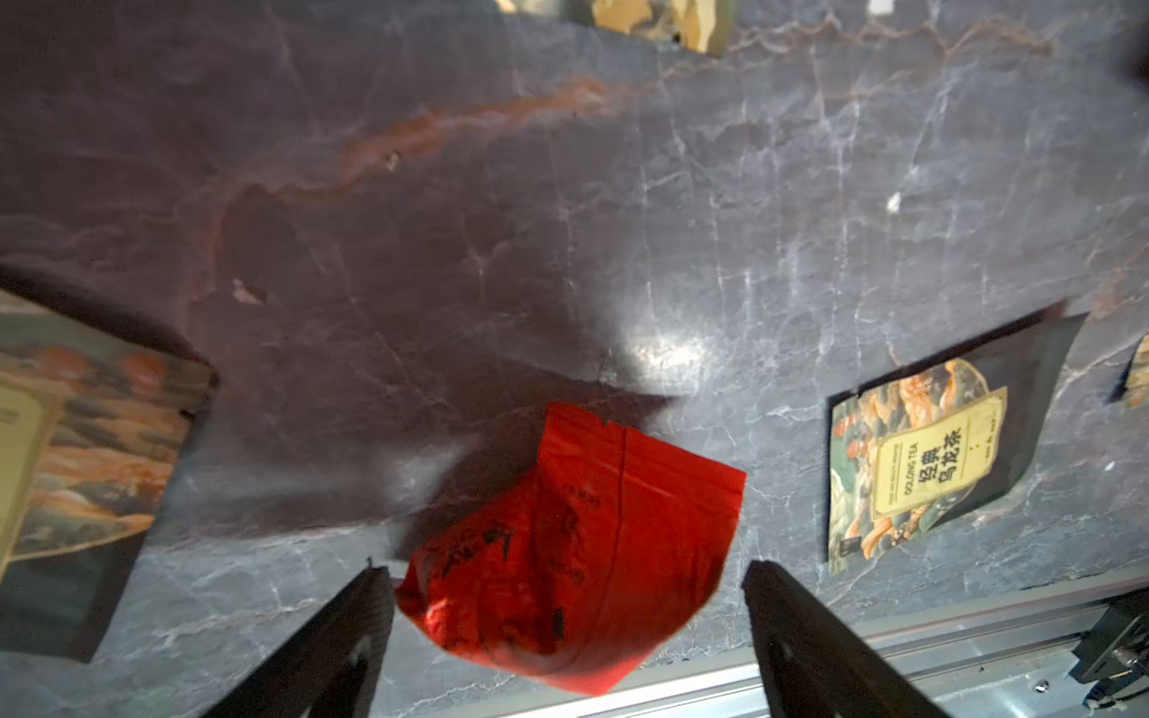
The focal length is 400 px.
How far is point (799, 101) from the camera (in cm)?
8.9
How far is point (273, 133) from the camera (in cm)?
7.2
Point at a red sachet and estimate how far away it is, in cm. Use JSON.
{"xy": [552, 589], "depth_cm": 8.2}
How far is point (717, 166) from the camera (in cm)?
9.1
